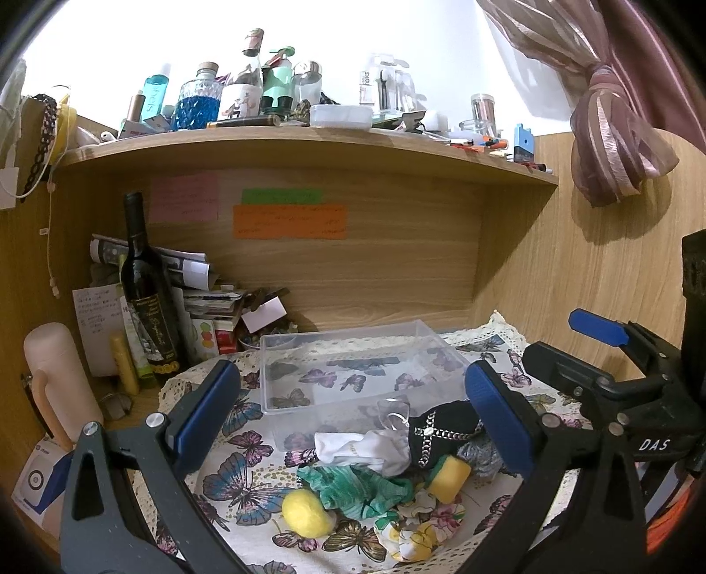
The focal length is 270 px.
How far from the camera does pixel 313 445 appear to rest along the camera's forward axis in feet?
0.876

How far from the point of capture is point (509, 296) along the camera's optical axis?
49.0 centimetres

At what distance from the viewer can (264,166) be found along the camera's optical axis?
423mm

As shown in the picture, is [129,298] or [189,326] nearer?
[129,298]

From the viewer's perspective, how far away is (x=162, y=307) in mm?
288

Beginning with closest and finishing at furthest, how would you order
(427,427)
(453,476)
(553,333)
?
(453,476)
(427,427)
(553,333)

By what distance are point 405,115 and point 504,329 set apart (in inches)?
17.72

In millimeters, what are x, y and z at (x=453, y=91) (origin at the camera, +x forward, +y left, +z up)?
(483, -234, 454)

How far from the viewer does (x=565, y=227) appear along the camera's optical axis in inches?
13.48

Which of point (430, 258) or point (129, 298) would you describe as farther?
point (430, 258)

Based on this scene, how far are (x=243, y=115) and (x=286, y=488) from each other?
404 mm

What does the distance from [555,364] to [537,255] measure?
0.404 metres

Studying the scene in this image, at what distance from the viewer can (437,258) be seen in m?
0.570

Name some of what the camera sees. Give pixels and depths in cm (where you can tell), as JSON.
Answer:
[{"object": "yellow ball", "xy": [307, 512], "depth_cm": 15.4}, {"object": "green striped cloth", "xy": [358, 486], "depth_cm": 18.7}, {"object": "teal bottle", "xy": [155, 100], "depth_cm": 24.9}, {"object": "black pouch", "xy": [441, 431], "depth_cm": 20.7}, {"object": "white sock", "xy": [366, 448], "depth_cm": 21.4}, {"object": "floral scrunchie", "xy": [415, 530]}]

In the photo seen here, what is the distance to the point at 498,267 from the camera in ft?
1.717

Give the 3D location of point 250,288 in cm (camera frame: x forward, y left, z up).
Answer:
(49.0, 19.5, -0.6)

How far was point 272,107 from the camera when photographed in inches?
11.60

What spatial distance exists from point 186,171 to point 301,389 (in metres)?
0.418
